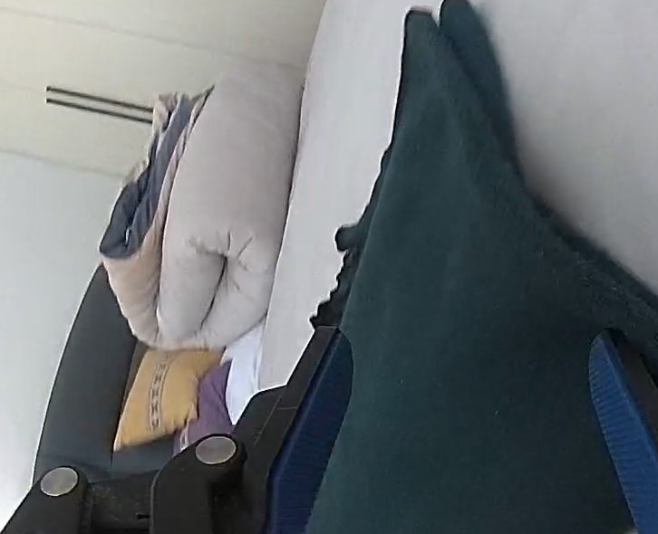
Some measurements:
Of the point at column 523, row 447 and the point at column 168, row 492, the lower depth value goes to the point at column 168, row 492.
Of the point at column 122, row 363 and the point at column 95, row 38, the lower depth value goes to the point at column 122, row 363.
Of the point at column 38, row 346 and the point at column 13, row 92, the lower depth value goes to the point at column 38, row 346.
Seen from the camera, the point at column 68, row 177 lies at a depth of 2.7 meters.
